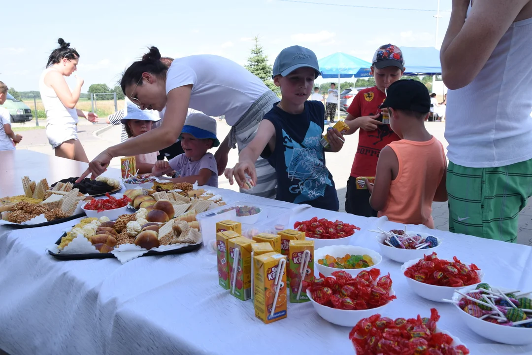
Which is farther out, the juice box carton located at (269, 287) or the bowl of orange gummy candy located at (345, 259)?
the bowl of orange gummy candy
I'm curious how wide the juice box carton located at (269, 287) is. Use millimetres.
57 millimeters
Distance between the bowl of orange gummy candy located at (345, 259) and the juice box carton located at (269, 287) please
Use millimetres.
245 millimeters
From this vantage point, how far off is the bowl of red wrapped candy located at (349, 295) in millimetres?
917 millimeters
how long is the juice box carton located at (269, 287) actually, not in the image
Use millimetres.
126 millimeters
